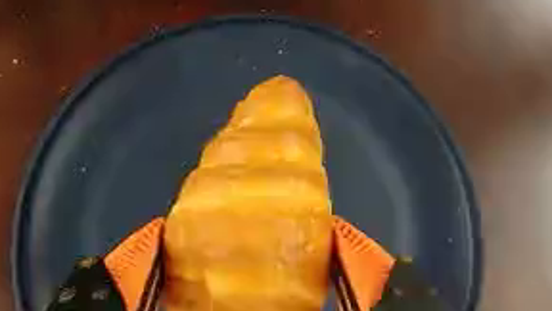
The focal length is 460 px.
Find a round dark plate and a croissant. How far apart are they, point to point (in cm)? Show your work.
Round dark plate: pixel (123, 141), depth ≈ 26.5 cm
Croissant: pixel (248, 227), depth ≈ 16.3 cm
Difference in the image plane ≈ 8.0 cm
Depth difference = 26.5 − 16.3 = 10.2 cm
Total distance = √(difference in the image plane² + depth difference²) = √(8.0² + 10.2²) = 13.0 cm
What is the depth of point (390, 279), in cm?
14.6
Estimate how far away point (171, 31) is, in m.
0.264
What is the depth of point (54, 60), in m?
0.282
